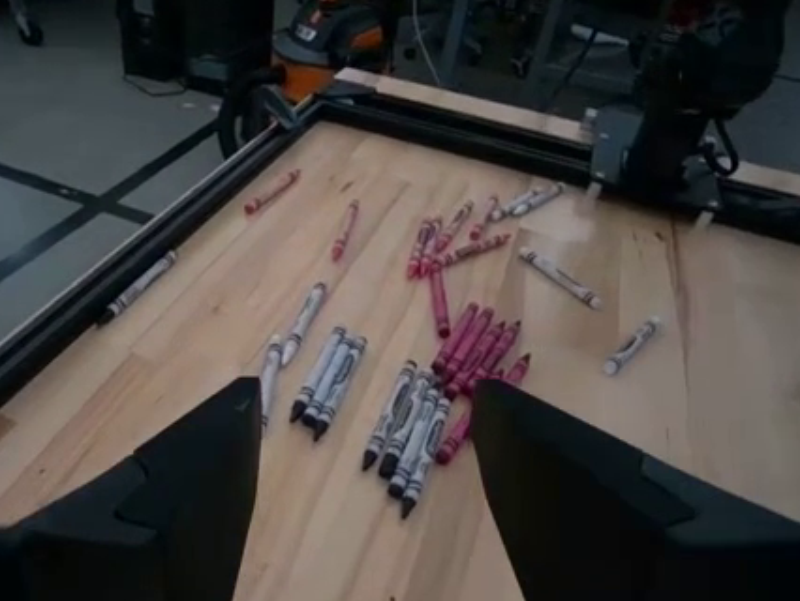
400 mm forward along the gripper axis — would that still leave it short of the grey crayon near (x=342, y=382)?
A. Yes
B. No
B
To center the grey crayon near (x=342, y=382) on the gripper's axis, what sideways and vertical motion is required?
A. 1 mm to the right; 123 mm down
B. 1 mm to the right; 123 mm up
A
